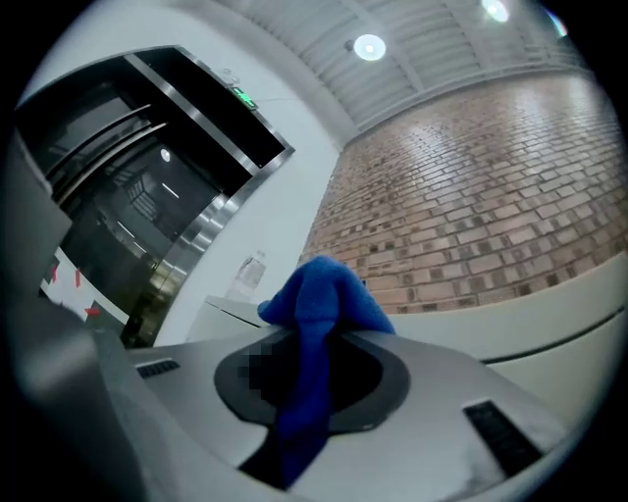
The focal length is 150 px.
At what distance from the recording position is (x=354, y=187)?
1229 millimetres

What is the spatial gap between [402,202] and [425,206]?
142 millimetres

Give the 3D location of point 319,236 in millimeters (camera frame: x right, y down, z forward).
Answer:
(38, -84, 1100)

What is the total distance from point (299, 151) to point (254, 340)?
1.869 meters

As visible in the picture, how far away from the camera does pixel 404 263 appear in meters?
0.538

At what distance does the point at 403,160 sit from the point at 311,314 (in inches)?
54.12

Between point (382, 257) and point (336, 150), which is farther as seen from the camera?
point (336, 150)

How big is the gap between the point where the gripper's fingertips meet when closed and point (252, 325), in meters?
0.136

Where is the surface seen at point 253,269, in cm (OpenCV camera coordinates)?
(-18.3, 6.4, 42.7)

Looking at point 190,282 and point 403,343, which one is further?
point 190,282

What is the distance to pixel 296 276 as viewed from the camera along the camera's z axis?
100 millimetres

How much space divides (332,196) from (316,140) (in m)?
1.233

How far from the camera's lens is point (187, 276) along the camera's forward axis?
52.9 cm

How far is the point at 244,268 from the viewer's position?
42.5 centimetres

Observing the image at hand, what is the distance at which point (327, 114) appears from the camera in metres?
2.662

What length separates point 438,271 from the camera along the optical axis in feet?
1.397

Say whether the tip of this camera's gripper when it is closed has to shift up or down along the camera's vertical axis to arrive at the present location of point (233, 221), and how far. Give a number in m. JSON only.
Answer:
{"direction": "up", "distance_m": 0.205}

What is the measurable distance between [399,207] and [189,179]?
1.335m

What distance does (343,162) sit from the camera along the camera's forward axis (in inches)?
77.74

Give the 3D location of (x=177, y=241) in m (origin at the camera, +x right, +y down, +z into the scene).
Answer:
(-0.776, -0.036, 0.663)

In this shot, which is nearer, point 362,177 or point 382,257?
point 382,257

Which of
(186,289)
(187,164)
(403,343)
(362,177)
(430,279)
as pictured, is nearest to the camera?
(403,343)

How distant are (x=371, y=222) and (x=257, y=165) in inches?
42.57

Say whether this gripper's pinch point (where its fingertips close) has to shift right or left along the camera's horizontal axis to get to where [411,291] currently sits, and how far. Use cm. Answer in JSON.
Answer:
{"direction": "right", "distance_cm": 34.7}

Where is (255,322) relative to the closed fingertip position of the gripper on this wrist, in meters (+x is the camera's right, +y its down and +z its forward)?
(-0.078, 0.054, 0.086)

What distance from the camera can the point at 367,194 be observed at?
1.031m

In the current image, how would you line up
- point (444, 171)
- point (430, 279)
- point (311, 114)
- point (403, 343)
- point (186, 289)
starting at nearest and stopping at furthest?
1. point (403, 343)
2. point (430, 279)
3. point (186, 289)
4. point (444, 171)
5. point (311, 114)
